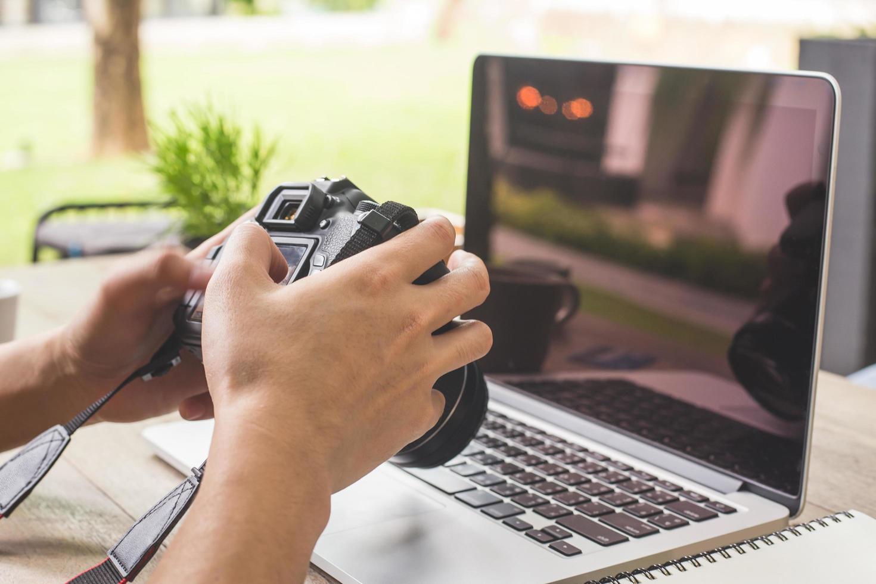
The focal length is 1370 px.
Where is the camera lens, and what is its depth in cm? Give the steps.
Location: (450, 420)
Edges: (419, 466), (480, 370)
Size in the image = √((480 - 419)² + (466 - 370)²) = 114 px
Real size ≈ 5.7 cm
Depth = focal length × real size / size in the image = 1370 × 5.7 / 114 = 68.5 cm
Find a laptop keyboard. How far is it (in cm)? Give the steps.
Location: (563, 488)
Edges: (406, 470), (734, 512)
Size in the image = √((734 - 406)² + (512 - 470)²) = 331 px
Real size ≈ 17.6 cm
Depth = focal length × real size / size in the image = 1370 × 17.6 / 331 = 72.8 cm
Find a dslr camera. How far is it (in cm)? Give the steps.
Location: (329, 242)
Edges: (274, 190), (471, 437)
Size in the image = √((471 - 274)² + (437 - 190)²) = 316 px
Real size ≈ 15.8 cm
Depth = focal length × real size / size in the image = 1370 × 15.8 / 316 = 68.5 cm
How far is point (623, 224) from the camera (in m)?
0.805
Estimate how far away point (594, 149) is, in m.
0.820
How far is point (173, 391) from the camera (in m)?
0.805
